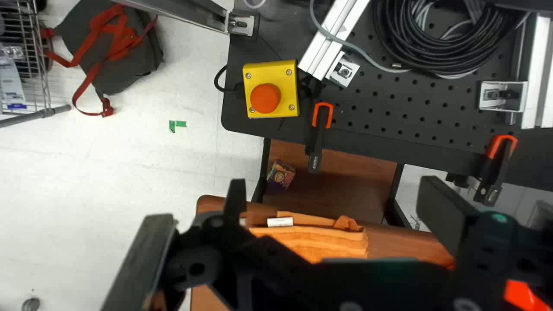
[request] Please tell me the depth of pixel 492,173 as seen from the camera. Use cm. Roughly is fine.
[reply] 48 cm.
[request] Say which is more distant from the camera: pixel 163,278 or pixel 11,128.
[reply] Pixel 11,128.
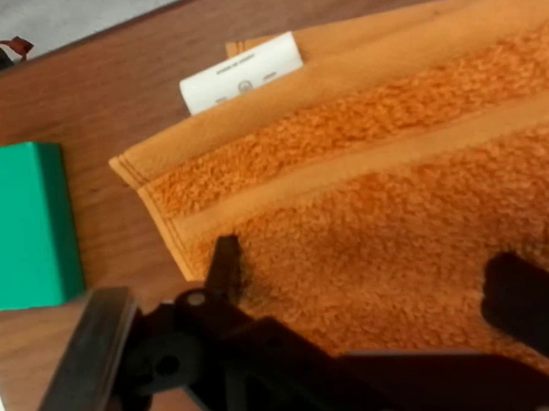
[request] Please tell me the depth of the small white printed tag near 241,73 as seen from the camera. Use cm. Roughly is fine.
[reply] 16 cm.
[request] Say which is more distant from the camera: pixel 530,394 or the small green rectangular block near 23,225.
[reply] The small green rectangular block near 23,225.
